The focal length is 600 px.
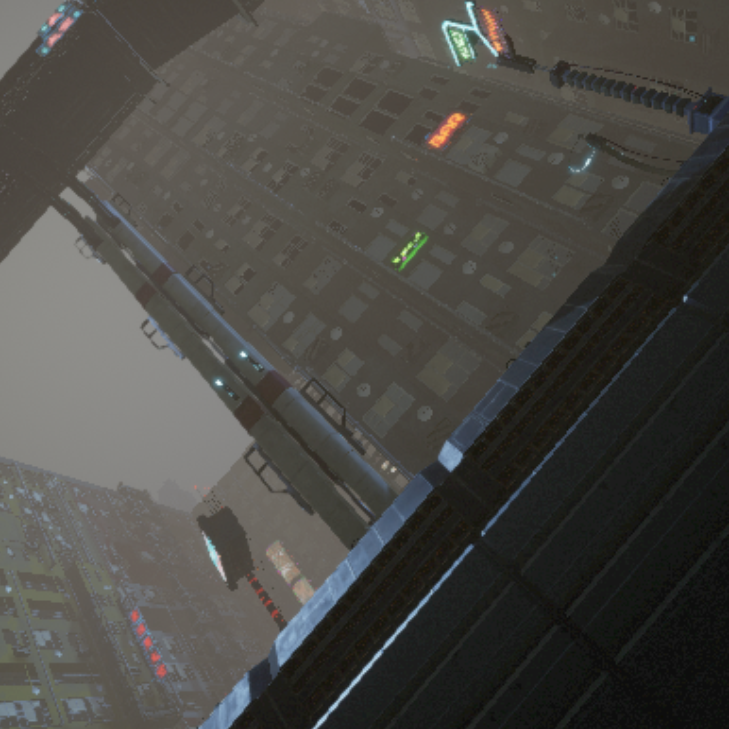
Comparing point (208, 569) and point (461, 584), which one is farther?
point (208, 569)

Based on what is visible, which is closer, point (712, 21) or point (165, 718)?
point (712, 21)

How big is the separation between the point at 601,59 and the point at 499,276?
54.0ft

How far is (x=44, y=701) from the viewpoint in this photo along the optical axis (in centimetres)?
4251

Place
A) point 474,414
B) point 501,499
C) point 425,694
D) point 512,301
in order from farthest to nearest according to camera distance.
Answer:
1. point 512,301
2. point 474,414
3. point 501,499
4. point 425,694

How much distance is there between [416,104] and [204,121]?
16.0 m

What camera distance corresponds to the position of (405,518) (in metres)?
13.5

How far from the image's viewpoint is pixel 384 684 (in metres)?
11.8

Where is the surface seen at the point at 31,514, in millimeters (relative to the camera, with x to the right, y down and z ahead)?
(-33108, 14687, 58067)

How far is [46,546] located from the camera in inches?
2207

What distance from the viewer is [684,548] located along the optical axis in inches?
424

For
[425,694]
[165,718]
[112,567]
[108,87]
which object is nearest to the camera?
[425,694]

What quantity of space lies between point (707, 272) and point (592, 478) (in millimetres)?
4553

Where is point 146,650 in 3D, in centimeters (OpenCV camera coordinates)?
(-1868, 2400, 5164)

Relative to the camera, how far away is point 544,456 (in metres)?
12.6

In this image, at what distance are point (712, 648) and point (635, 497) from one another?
7.77 ft

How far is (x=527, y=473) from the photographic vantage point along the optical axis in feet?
41.4

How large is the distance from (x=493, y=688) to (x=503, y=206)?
2167 centimetres

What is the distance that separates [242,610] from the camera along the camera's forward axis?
252 ft

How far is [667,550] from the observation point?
10841 mm

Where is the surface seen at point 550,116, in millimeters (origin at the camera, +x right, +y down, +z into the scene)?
(8818, -12052, 29212)

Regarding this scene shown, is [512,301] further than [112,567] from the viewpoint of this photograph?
No

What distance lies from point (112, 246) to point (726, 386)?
86.6 feet
